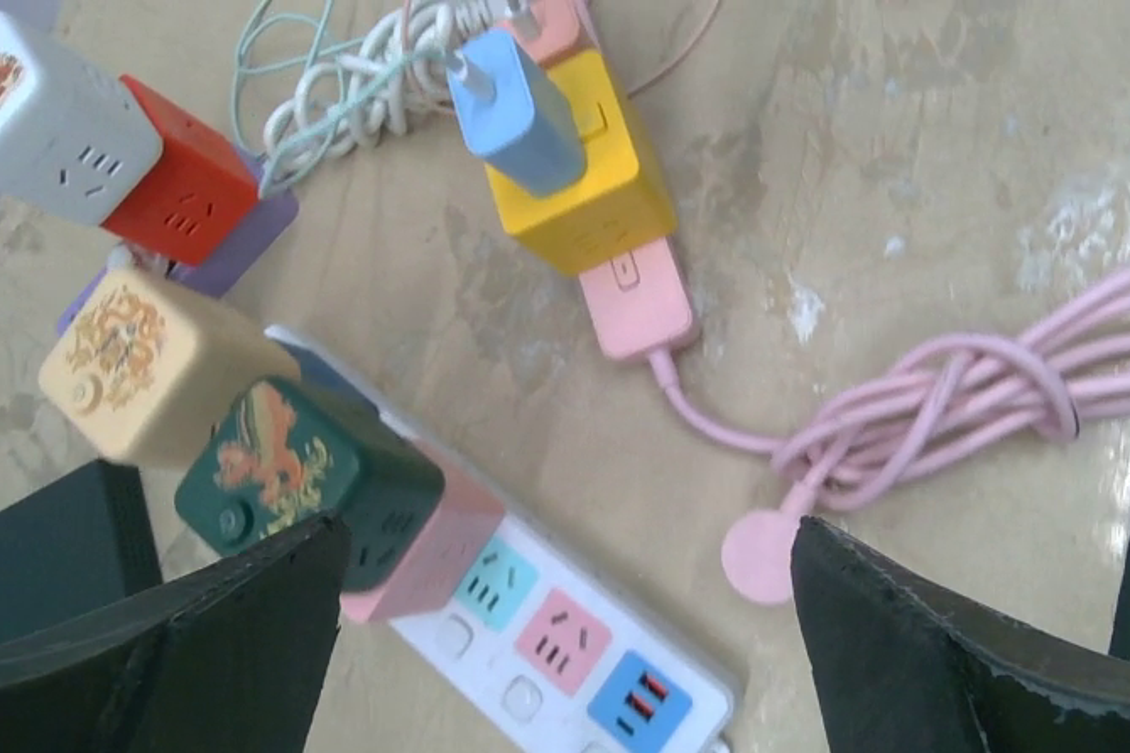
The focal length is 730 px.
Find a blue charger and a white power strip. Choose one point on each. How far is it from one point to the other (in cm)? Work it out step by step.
Blue charger: at (510, 105), depth ≈ 23.8 cm
White power strip: at (570, 666), depth ≈ 30.8 cm
Difference in the image plane ≈ 20.9 cm
Depth difference = 30.8 - 23.8 = 7.0 cm
Distance = sqrt(difference in the image plane^2 + depth difference^2) = sqrt(20.9^2 + 7.0^2) = 22.0 cm
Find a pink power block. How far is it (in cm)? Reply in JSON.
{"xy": [456, 532], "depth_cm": 29.5}
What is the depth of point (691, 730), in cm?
28.9
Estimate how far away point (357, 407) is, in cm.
26.1
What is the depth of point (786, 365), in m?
0.329
